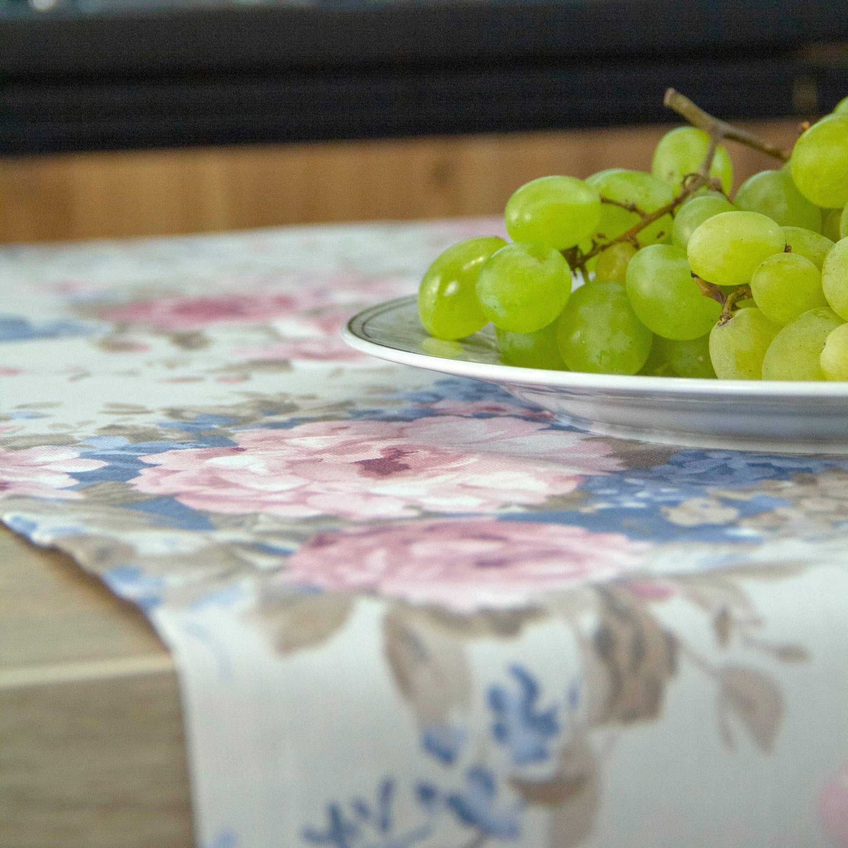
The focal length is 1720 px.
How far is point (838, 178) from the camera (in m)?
0.36
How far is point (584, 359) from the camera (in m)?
0.36
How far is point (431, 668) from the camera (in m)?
0.26
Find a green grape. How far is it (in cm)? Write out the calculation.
Location: (455, 289)
Edge pixels: (437, 337), (476, 238)
Size in pixels = √((476 − 437)² + (337 − 238)²) = 106 px
Physical size ≈ 2.4 cm
Depth = focal length × physical size ÷ size in pixels = 1720 × 2.4 ÷ 106 = 38.9 cm
